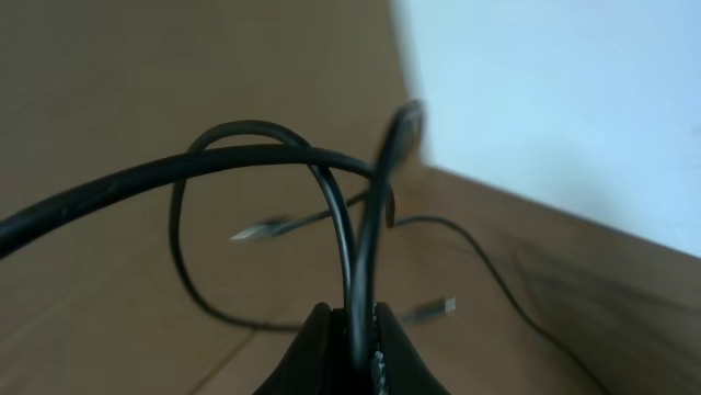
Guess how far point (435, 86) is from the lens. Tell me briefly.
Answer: The depth is 54.1 cm.
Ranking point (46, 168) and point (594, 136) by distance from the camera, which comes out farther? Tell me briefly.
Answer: Point (594, 136), I'd say.
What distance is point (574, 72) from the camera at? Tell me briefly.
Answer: 38.6 cm from the camera.
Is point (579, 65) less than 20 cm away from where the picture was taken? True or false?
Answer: False
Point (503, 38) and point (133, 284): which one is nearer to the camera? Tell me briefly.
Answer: Point (133, 284), by the look of it.
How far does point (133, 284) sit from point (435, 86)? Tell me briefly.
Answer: Best guess: 47.2 cm.
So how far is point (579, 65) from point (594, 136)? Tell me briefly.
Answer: Around 8.7 cm, point to point.
